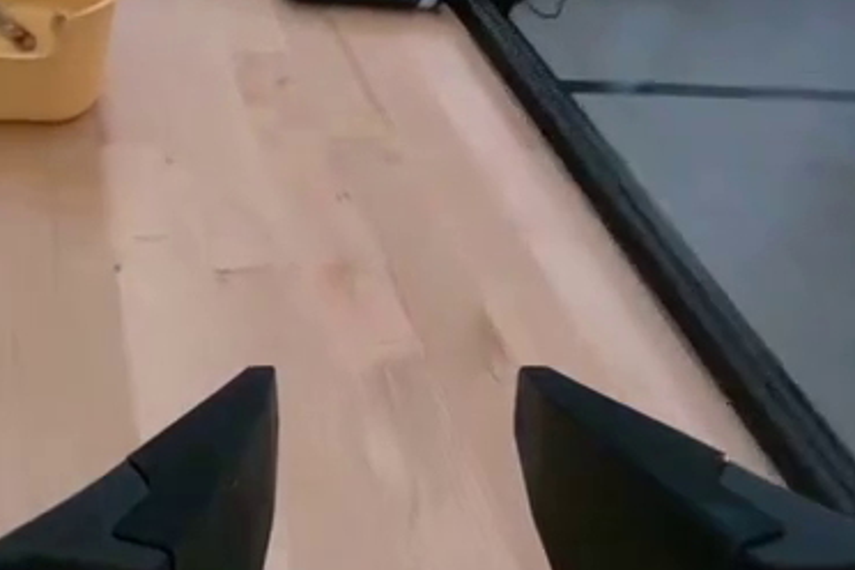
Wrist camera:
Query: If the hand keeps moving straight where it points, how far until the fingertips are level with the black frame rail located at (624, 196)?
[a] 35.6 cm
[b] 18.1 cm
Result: [a]
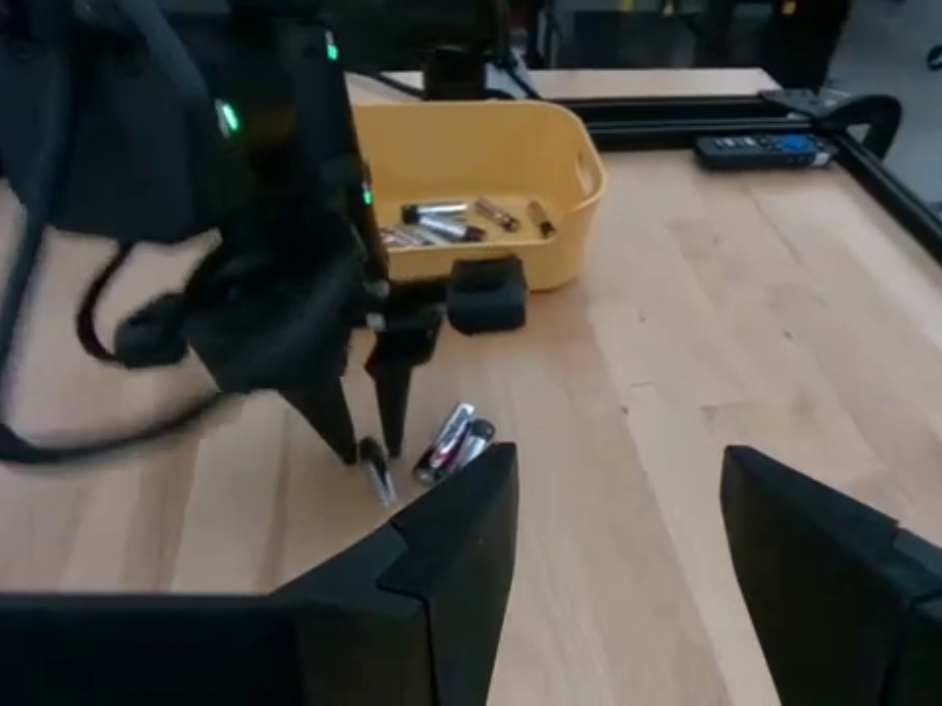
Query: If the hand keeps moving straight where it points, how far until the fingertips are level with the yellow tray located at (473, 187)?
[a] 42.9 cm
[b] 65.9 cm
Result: [a]
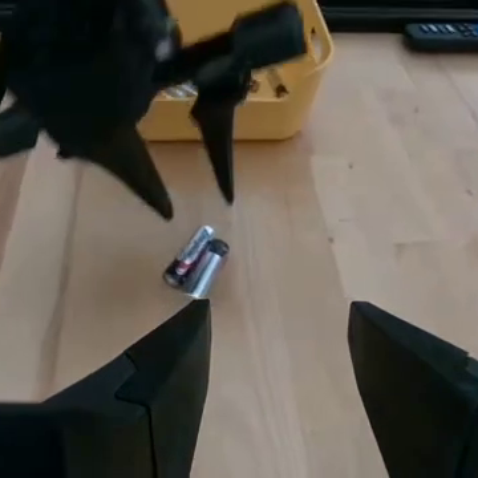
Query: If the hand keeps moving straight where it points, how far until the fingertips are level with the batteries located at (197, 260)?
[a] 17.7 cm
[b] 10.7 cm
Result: [a]
